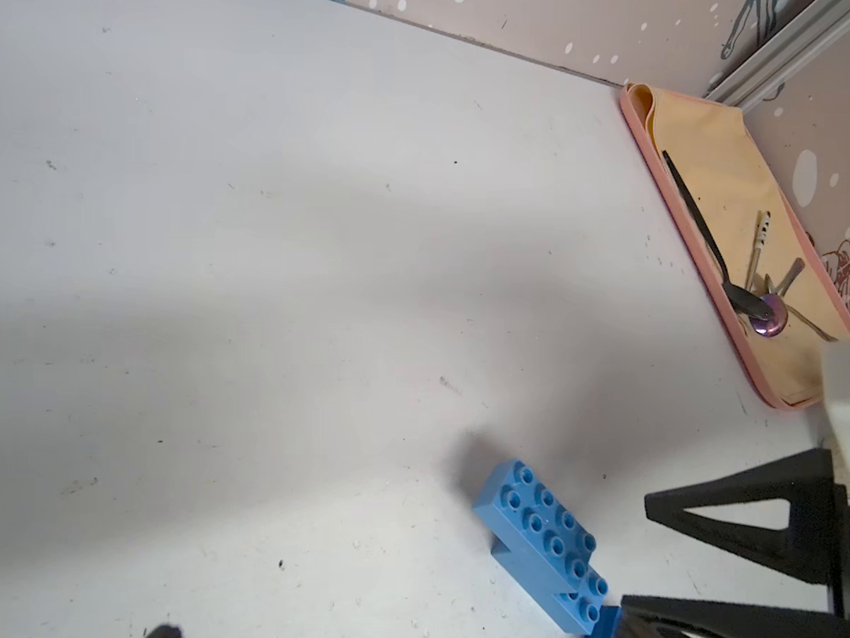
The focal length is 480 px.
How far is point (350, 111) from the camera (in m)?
0.352
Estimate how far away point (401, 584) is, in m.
0.245
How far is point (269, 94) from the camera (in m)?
0.324
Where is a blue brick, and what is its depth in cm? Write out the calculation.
Location: (520, 509)
Endpoints: (512, 553), (563, 506)
Size in the image = √((563 - 512)² + (553 - 506)²) = 69 px
True size ≈ 3.6 cm
Depth = focal length · true size / size in the image = 480 · 3.6 / 69 = 25.0 cm
